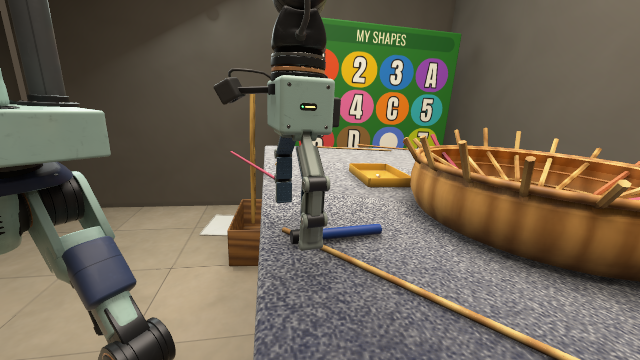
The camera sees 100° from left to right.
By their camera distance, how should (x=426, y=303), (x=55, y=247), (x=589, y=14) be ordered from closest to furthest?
(x=426, y=303) → (x=55, y=247) → (x=589, y=14)

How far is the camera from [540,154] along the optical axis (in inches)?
25.27

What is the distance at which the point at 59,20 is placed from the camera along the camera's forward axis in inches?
71.52

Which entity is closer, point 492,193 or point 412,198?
point 492,193

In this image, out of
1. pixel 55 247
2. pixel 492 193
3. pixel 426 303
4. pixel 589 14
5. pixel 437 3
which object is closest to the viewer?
pixel 426 303

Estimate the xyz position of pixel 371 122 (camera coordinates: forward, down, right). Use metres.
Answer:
(2.040, -0.435, 0.390)

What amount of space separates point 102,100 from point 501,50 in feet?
9.36

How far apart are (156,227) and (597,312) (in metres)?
2.18

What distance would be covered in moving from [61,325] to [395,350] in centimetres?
144.2

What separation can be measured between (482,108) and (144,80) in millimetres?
2512

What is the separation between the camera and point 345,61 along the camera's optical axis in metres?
1.89

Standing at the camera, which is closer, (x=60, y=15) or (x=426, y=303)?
(x=426, y=303)

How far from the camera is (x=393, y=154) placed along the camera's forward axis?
115.2 centimetres

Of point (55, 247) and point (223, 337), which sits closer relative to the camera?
point (55, 247)

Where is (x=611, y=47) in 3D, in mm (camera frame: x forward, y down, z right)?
(1242, -611, 1344)

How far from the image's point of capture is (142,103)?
2.04 meters

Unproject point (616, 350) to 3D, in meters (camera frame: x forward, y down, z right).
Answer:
(0.227, 0.144, 0.250)

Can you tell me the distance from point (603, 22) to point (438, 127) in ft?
3.34

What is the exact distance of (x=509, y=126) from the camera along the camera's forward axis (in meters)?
1.77

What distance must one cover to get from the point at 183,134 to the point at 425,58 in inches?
76.71

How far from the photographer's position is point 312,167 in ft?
0.90

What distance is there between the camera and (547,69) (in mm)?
1526

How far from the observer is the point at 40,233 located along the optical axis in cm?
53.6
